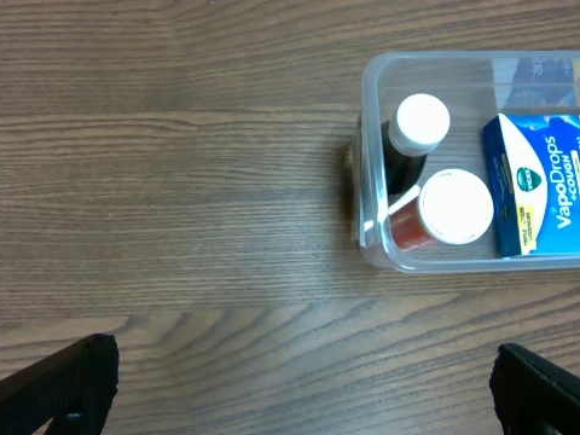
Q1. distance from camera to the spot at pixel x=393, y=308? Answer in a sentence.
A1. From the viewpoint of this photo, the spot at pixel x=393, y=308 is 29.7 cm away.

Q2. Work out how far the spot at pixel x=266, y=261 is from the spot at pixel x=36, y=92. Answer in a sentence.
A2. A string stretched from the spot at pixel x=266, y=261 to the spot at pixel x=36, y=92 would measure 23.0 cm.

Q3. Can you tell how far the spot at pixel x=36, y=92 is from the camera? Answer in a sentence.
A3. The spot at pixel x=36, y=92 lies at roughly 32.1 cm from the camera.

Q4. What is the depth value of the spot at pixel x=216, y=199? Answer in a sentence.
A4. In camera coordinates, the spot at pixel x=216, y=199 has a depth of 30.9 cm.

